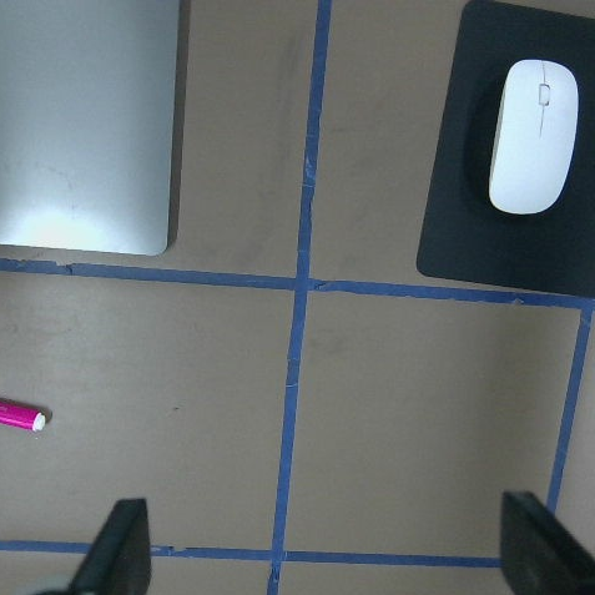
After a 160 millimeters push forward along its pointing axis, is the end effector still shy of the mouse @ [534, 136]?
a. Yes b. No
a. Yes
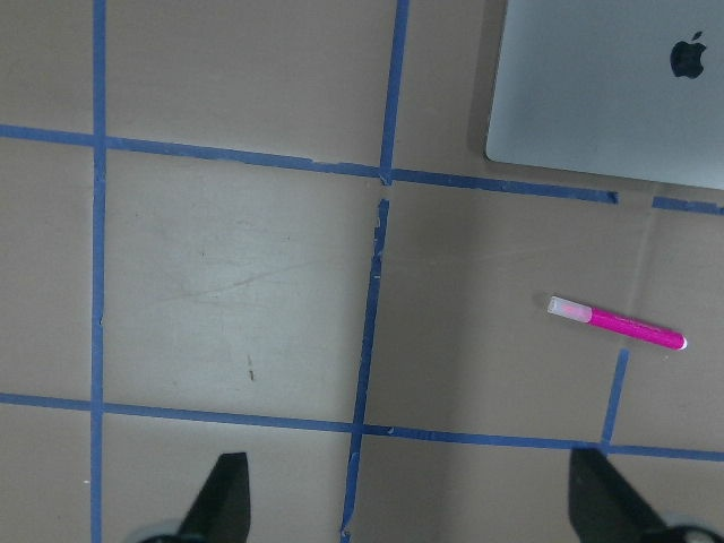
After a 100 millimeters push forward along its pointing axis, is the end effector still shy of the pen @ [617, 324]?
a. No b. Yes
b. Yes
